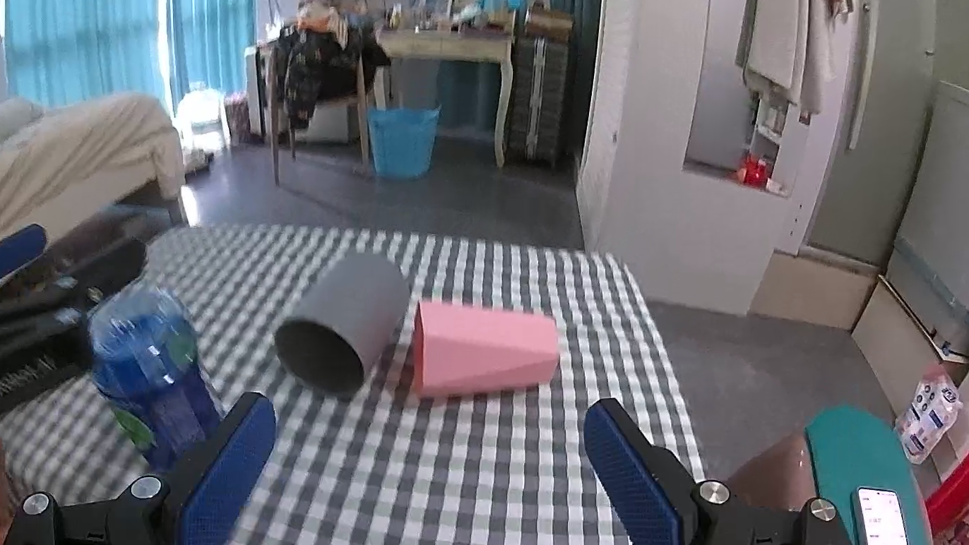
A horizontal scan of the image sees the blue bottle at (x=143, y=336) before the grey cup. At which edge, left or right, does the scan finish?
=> right
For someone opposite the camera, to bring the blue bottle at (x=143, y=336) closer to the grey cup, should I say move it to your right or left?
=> left
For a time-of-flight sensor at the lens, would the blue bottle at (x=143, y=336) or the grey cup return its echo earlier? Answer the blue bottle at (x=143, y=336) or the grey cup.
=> the blue bottle
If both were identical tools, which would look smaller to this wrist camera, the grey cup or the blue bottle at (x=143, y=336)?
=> the grey cup
